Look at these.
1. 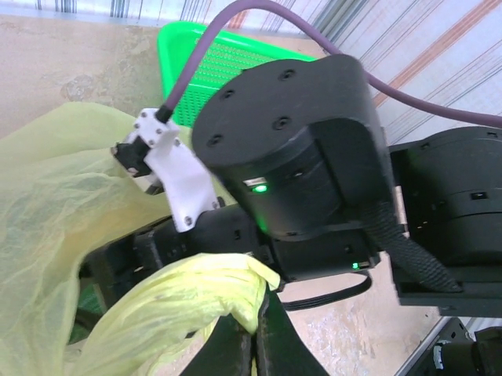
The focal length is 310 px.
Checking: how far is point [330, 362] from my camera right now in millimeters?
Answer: 415 millimeters
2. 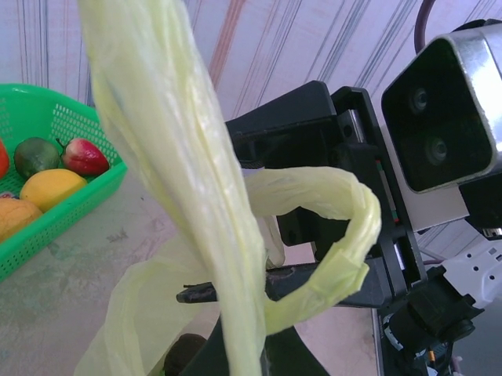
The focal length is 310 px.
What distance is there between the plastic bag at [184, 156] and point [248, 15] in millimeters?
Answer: 646 millimeters
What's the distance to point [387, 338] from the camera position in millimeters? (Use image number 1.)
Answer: 478 millimeters
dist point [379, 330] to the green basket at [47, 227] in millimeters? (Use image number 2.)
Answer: 507 millimeters
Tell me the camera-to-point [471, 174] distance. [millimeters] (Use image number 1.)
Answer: 133 millimeters
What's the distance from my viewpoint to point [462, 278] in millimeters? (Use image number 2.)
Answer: 398 millimeters
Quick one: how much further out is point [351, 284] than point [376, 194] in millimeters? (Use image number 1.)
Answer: 370 millimeters
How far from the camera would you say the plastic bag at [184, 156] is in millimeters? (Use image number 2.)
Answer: 70 millimeters
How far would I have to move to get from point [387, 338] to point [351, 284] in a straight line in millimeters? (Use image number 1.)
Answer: 97 millimeters
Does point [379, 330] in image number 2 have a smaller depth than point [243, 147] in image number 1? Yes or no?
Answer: no
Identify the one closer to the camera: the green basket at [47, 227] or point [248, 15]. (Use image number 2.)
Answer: the green basket at [47, 227]
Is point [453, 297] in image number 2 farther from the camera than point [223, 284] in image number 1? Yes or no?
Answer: yes
